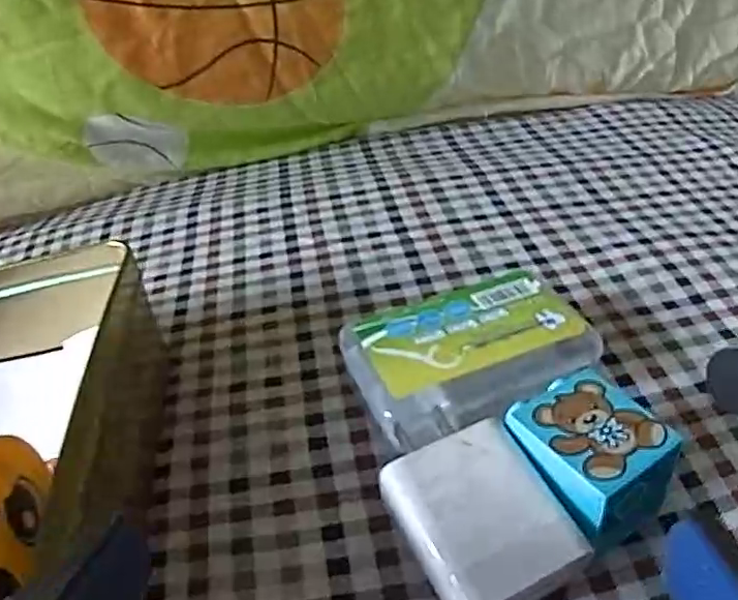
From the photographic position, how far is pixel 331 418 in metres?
0.213

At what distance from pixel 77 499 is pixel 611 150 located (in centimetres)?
35.6

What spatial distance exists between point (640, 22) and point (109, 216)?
38.9cm

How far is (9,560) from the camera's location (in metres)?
0.115

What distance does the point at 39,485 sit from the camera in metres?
0.137

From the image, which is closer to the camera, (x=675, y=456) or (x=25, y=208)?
(x=675, y=456)

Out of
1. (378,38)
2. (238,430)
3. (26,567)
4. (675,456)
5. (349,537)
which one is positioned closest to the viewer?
(26,567)

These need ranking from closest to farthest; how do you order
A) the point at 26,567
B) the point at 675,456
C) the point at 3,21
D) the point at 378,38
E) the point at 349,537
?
the point at 26,567, the point at 675,456, the point at 349,537, the point at 3,21, the point at 378,38

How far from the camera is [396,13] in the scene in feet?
1.176

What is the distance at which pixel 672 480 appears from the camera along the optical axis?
17.1 cm

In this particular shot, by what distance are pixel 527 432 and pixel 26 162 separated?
0.357 meters

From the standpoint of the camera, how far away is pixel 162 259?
32.4 cm

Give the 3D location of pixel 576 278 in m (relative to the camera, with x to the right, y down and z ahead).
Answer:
(0.090, -0.010, 0.266)

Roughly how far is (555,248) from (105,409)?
0.685 ft

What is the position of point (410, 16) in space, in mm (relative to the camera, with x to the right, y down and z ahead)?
(24, -175, 361)

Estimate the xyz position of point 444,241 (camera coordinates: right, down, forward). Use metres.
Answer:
(0.036, -0.028, 0.303)

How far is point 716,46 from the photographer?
1.376 feet

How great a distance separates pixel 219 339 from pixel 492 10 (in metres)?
0.273

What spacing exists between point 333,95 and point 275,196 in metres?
0.077

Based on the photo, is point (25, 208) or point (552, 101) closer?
point (25, 208)

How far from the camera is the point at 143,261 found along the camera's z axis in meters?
0.324

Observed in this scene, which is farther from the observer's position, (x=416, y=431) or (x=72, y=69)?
(x=72, y=69)

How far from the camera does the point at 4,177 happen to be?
0.364 metres
